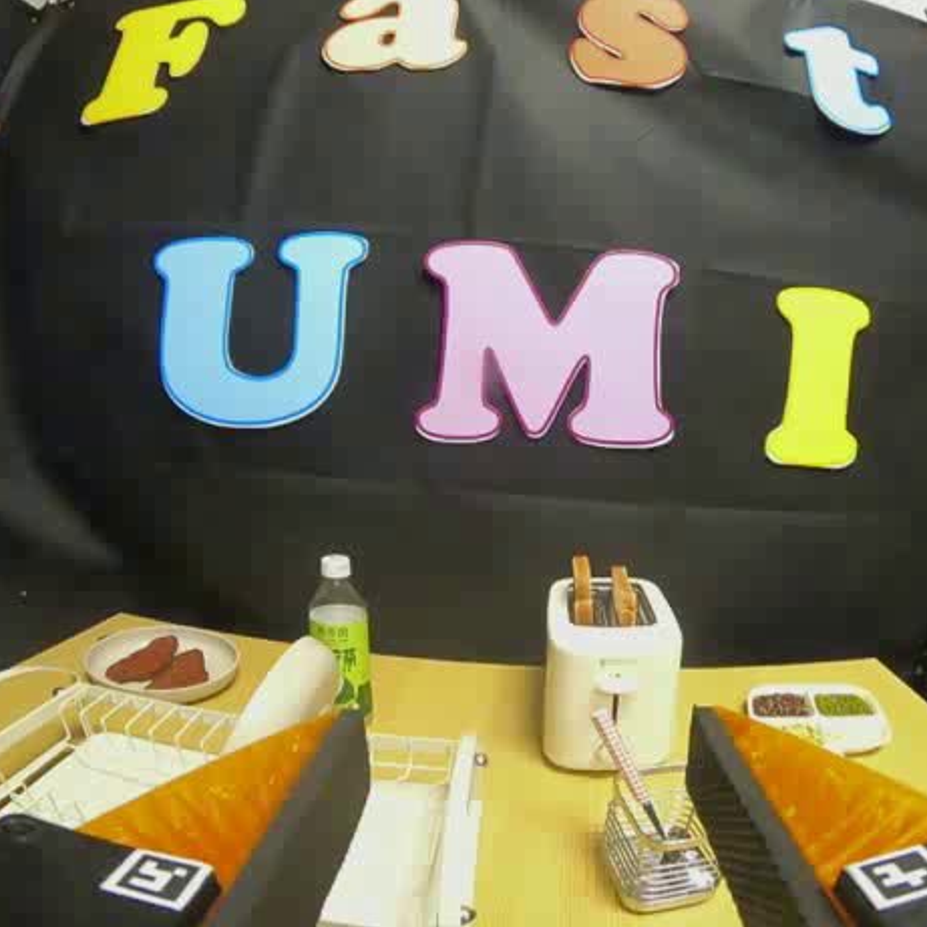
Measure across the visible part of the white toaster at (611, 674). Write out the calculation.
Real size ≈ 11.4 cm
Edge pixels: (547, 674), (678, 674)
Apparent size = 678 − 547 = 131 px
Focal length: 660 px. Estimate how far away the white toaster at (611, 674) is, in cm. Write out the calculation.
Distance = focal length × real size ÷ apparent size = 660 × 11.4 ÷ 131 = 57.4 cm
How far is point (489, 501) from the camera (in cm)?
88.0
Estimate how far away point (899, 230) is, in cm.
89.7
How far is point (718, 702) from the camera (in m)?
0.700
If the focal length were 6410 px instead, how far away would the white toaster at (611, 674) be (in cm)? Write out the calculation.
Distance = focal length × real size ÷ apparent size = 6410 × 11.4 ÷ 131 = 557.8 cm
